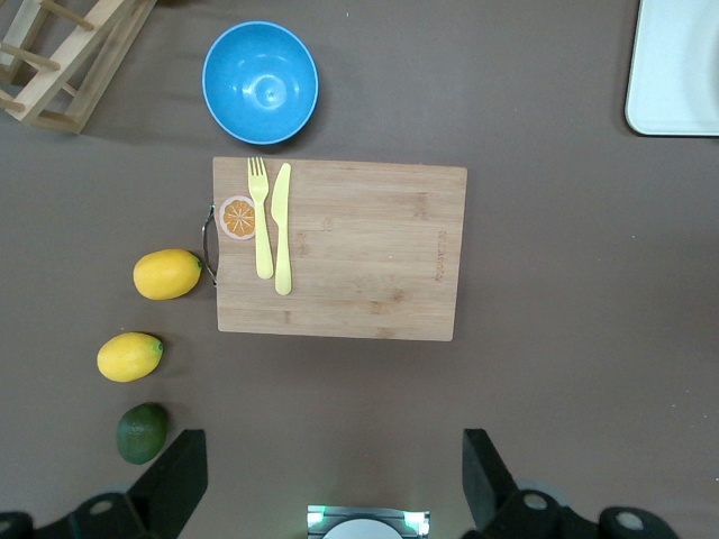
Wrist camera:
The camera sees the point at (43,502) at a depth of 68.5 cm.
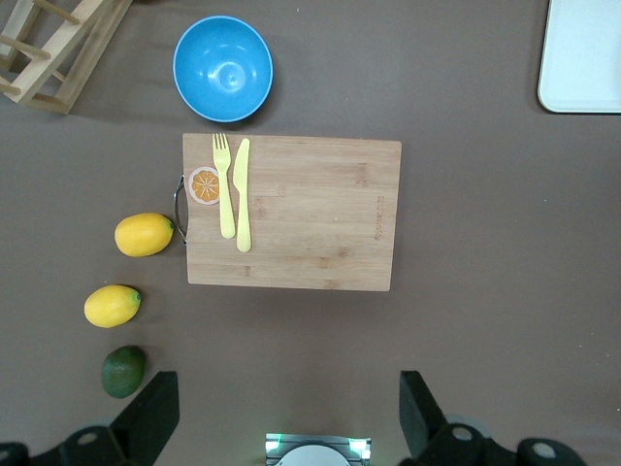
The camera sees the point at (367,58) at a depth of 55.0 cm.
